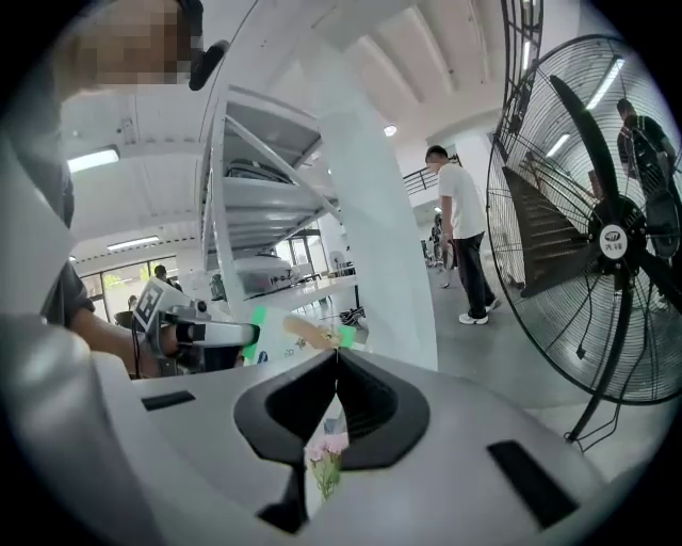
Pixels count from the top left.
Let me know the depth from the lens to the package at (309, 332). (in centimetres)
17.6
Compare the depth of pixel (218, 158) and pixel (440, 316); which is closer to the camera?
pixel (218, 158)
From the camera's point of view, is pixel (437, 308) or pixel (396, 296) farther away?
pixel (437, 308)
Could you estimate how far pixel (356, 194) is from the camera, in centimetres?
57.4
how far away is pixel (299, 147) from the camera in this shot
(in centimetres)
84.2
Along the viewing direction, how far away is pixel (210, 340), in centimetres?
14.8
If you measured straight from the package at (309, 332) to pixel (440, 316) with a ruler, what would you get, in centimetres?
200.6
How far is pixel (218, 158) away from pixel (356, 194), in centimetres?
47.1
